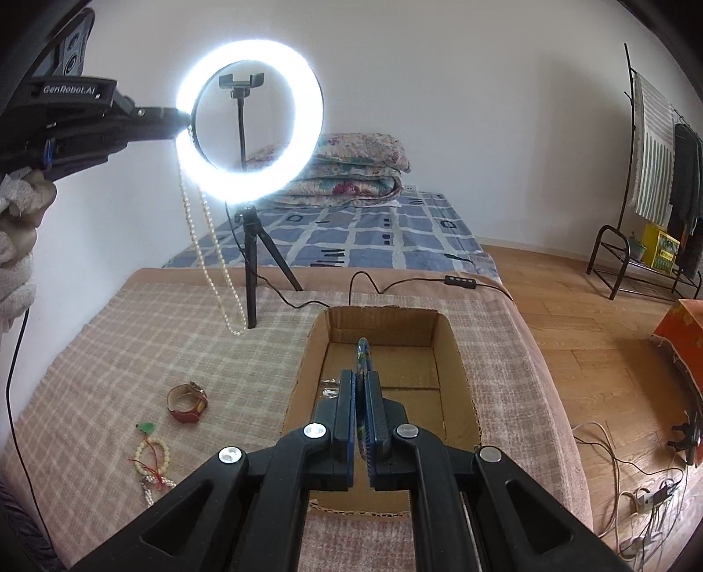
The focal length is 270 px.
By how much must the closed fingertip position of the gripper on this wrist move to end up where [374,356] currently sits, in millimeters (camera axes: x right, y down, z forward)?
(29, 34, 248)

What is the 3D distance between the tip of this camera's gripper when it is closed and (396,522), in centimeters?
18.5

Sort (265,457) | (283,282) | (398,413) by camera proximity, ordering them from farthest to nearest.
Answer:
(283,282), (398,413), (265,457)

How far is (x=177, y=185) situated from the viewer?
2.397 feet

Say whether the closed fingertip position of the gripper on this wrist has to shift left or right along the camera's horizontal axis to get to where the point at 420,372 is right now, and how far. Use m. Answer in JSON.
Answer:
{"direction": "right", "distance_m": 0.088}

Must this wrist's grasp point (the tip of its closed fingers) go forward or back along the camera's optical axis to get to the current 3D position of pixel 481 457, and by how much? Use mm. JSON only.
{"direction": "back", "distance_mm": 71}

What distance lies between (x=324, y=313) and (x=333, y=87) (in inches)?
58.78

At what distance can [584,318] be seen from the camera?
942mm

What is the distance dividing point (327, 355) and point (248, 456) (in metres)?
0.32

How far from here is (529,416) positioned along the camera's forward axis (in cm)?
26.8

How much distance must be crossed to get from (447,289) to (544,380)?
0.27 metres

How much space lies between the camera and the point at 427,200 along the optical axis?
1267mm

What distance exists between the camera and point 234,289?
0.54m

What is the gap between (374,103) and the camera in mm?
1209

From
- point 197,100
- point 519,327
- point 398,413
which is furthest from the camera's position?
point 519,327

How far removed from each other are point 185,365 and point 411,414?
34.0 cm

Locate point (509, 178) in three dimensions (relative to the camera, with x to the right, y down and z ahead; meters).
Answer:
(0.951, -0.773, 1.317)

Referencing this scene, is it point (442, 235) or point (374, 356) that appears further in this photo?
point (442, 235)

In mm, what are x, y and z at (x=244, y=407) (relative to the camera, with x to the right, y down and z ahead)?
(-138, 129, 308)

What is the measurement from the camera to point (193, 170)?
35.1cm

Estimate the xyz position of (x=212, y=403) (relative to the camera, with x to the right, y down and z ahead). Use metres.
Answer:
(-0.187, 0.129, 0.310)

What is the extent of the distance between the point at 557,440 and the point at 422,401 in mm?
188

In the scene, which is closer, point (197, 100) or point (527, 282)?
point (197, 100)

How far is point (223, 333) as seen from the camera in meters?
0.43

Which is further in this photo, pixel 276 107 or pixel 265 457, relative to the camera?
pixel 276 107

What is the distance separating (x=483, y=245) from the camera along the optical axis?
62.43 inches

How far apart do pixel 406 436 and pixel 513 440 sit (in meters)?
0.28
